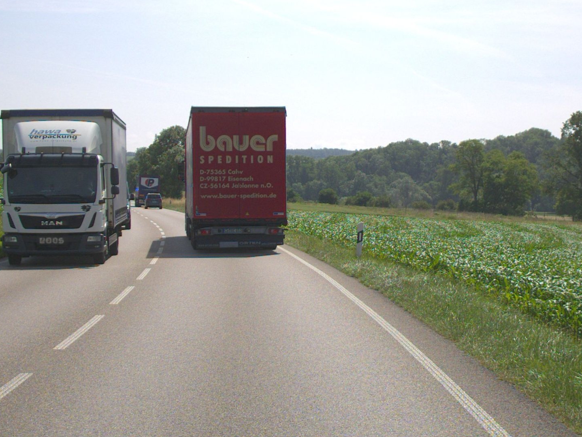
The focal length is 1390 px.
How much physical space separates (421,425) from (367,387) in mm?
1873

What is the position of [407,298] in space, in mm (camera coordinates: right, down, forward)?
(1690, 1157, 20086)

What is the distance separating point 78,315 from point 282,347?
4.64m

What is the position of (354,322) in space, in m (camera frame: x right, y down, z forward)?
(0.77, 1.26, 16.92)

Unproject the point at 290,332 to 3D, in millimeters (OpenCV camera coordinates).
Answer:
(-7, 1279, 15746)

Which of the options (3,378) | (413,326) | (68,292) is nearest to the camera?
(3,378)

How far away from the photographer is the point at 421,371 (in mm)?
12348

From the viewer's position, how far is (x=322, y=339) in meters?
14.9

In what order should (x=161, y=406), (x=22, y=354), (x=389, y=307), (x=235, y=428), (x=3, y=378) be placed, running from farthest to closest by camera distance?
(x=389, y=307) → (x=22, y=354) → (x=3, y=378) → (x=161, y=406) → (x=235, y=428)

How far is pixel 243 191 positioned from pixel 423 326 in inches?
799

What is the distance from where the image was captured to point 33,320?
17.4 metres

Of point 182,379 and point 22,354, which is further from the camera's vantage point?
point 22,354

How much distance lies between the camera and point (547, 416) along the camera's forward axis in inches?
386

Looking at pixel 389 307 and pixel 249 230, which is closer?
pixel 389 307

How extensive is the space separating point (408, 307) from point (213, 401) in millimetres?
8966

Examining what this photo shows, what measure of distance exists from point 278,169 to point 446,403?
86.4 ft

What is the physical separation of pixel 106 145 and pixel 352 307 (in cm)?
1481

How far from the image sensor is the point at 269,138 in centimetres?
3650

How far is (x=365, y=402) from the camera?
10417 millimetres

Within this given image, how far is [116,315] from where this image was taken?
58.8ft

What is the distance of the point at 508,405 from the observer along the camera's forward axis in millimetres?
10347

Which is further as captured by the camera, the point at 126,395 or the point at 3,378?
the point at 3,378

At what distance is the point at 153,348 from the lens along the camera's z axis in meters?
14.1
